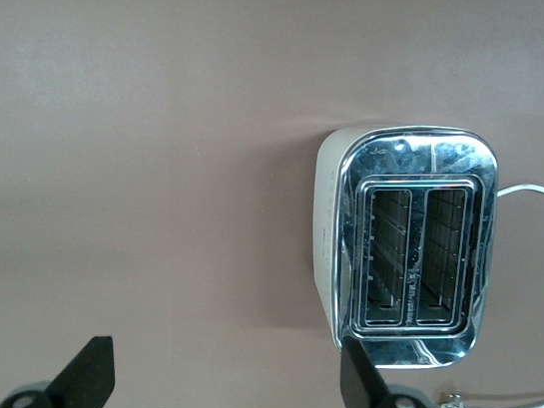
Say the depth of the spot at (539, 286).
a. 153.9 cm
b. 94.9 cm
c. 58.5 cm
c
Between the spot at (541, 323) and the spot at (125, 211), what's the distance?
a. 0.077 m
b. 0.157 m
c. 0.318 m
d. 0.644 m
d
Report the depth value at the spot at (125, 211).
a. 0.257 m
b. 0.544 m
b
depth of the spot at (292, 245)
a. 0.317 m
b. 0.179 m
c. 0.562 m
c
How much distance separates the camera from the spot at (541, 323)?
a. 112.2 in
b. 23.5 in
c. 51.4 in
b
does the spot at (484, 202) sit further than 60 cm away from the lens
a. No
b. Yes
a
